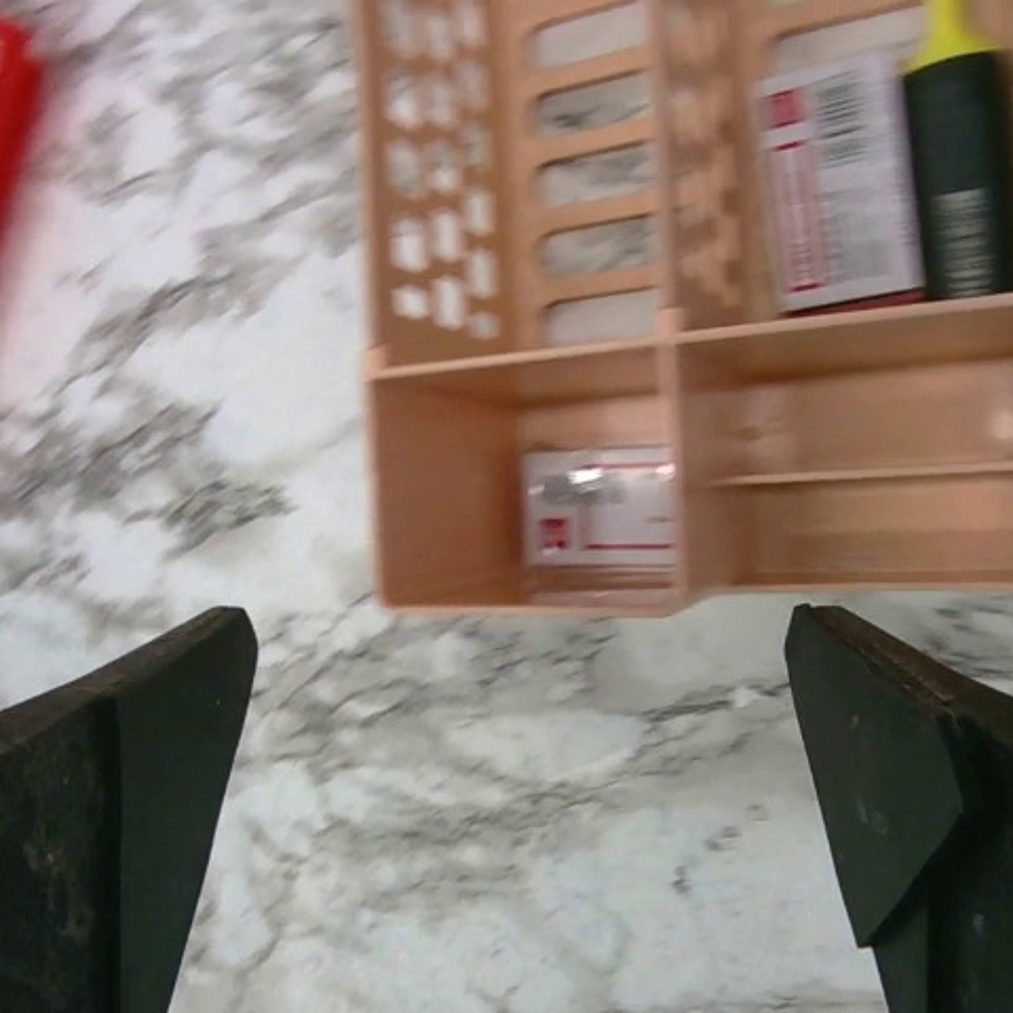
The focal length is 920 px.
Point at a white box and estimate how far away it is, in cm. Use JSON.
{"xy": [834, 104], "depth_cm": 26.1}
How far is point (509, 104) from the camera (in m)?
0.314
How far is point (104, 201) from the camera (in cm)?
39.9
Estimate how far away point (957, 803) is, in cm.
8.9
